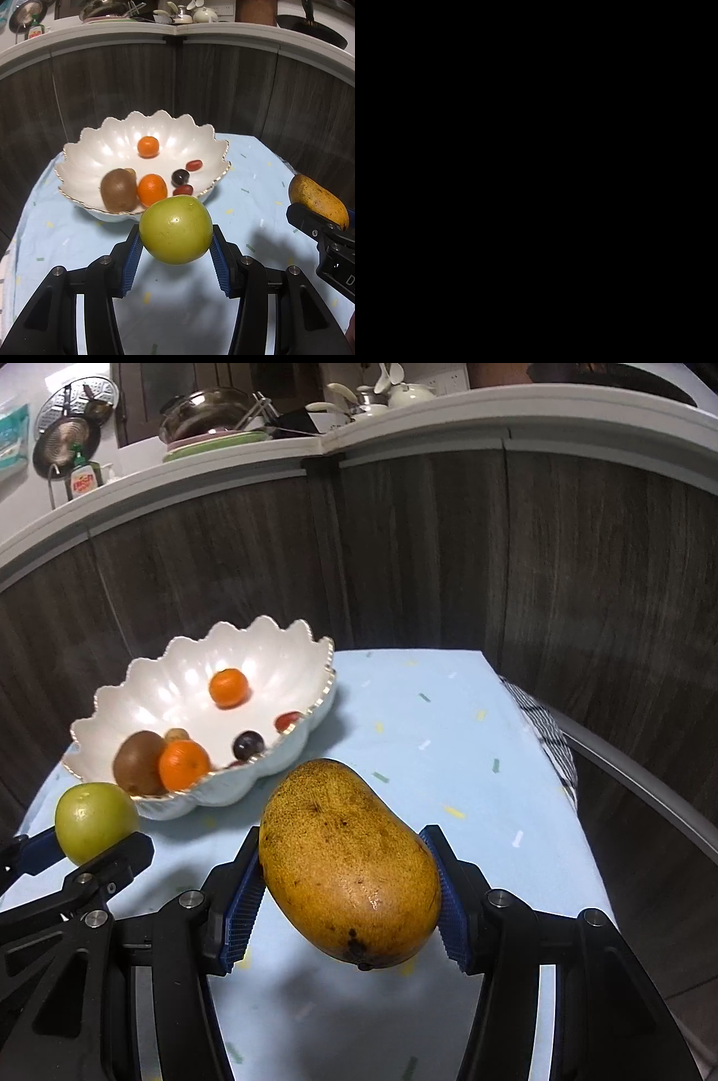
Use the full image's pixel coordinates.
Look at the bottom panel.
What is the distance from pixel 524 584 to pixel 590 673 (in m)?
0.126

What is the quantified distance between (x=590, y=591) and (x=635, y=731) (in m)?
0.156

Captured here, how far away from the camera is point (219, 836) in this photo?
233mm

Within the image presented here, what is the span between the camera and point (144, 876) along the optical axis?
0.204 metres

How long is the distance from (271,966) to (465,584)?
1.506ft

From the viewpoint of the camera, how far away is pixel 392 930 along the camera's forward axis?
0.239 ft

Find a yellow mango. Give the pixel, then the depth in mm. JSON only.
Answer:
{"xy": [347, 863], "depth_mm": 83}

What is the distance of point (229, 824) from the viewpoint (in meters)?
0.242

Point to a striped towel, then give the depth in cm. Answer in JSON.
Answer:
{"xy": [552, 738], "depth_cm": 27.8}

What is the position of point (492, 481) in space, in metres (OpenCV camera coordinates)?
(0.156, -0.278, 0.297)

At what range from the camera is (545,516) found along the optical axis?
27.0cm

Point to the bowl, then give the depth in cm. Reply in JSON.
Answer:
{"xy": [157, 688], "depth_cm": 36.5}

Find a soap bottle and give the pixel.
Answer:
(82, 476)

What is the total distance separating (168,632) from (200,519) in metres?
0.205

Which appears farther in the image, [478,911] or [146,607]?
[146,607]

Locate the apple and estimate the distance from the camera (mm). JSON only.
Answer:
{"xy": [93, 813], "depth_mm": 114}

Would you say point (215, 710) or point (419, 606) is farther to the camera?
point (419, 606)

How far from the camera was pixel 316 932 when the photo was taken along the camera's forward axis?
0.076 m

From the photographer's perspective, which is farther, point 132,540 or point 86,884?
point 132,540

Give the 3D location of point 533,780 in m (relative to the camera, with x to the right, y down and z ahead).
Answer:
(0.136, 0.043, 0.237)

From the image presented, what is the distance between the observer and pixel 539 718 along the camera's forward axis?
30.0 cm

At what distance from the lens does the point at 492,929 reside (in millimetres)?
65
